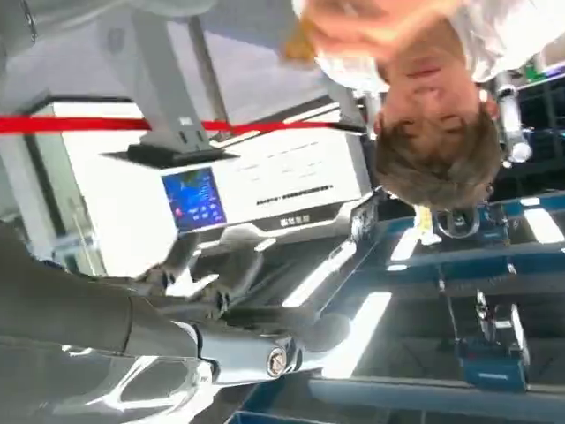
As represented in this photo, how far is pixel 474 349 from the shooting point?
1829 mm

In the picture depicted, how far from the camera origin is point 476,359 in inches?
71.06

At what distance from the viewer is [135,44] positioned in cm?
128.6

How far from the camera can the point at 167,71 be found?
4.480 ft

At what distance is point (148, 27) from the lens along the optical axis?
1.325m
